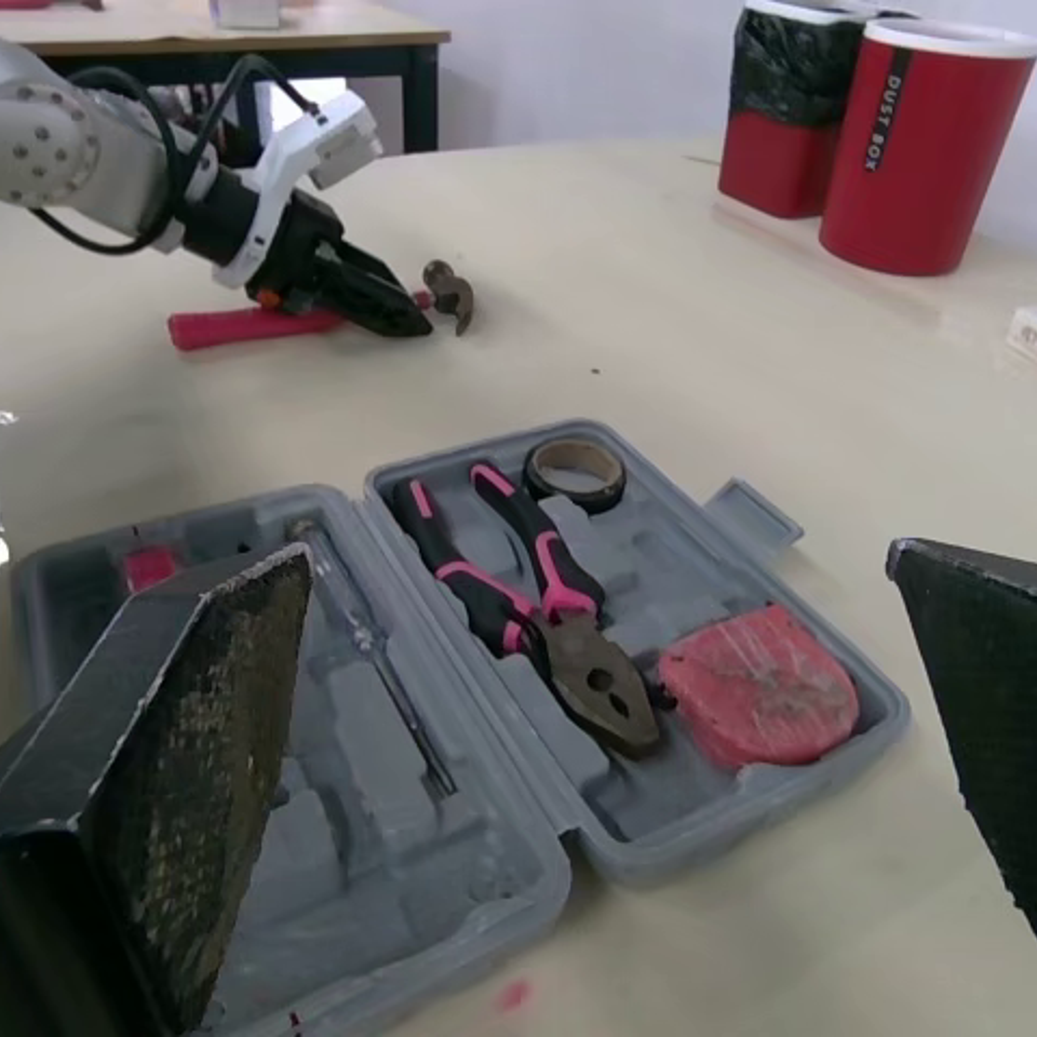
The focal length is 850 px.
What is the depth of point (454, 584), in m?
0.298
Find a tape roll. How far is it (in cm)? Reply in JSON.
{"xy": [575, 469], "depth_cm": 37.0}
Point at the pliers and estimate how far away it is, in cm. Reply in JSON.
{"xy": [590, 675], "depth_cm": 27.1}
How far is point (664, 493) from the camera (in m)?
0.351
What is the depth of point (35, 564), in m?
0.299
